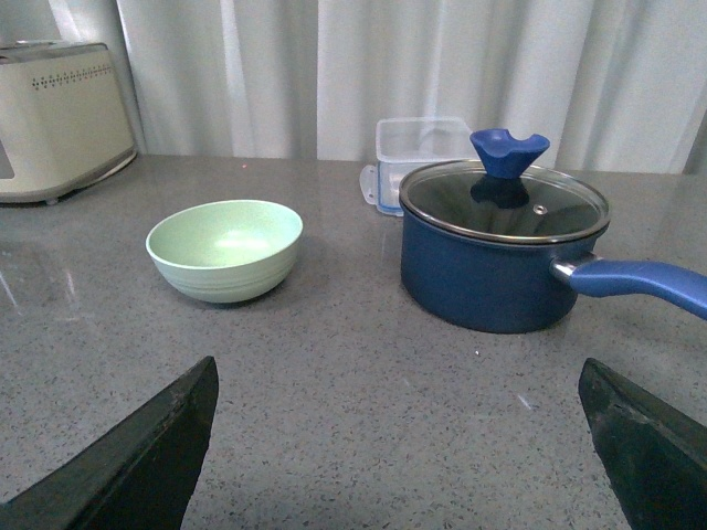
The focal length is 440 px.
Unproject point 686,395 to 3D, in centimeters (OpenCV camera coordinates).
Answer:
(22.2, 8.4, 29.1)

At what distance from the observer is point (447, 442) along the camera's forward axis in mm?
258

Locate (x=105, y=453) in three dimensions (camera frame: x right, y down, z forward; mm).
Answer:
(-39, 29, 69)

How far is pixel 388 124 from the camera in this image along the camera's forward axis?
0.697 meters

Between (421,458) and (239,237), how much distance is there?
0.283 meters

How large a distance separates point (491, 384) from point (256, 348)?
170 millimetres

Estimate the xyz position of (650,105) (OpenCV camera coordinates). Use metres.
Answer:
(0.439, -0.245, 0.646)

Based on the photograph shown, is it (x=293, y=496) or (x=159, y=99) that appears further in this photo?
(x=159, y=99)

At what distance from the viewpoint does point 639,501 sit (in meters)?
0.082

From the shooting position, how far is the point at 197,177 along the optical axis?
67.3 cm

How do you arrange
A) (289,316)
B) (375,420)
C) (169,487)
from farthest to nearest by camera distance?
(289,316), (375,420), (169,487)

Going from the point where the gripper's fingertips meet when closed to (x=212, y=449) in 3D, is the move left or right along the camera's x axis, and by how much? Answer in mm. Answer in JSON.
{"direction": "left", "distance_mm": 90}

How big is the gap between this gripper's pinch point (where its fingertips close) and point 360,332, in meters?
0.249

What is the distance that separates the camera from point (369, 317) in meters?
0.365

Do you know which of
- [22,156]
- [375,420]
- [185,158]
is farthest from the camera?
[185,158]

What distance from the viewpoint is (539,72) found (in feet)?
2.057

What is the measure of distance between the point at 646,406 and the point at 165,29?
2.513 feet

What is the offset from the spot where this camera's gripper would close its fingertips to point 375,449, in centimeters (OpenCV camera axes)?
(0.4, 8.2, 15.4)

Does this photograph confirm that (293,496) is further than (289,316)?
No

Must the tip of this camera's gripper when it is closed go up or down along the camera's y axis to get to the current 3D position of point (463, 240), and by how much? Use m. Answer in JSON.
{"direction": "up", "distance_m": 0.044}

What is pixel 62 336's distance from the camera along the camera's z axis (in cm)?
34.3

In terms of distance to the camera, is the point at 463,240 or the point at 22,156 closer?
the point at 463,240

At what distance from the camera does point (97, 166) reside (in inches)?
25.08

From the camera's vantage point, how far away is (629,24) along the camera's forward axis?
610mm

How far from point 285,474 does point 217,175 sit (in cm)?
54.2

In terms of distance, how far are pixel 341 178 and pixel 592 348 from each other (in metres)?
0.434

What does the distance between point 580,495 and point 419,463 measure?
8.5 centimetres
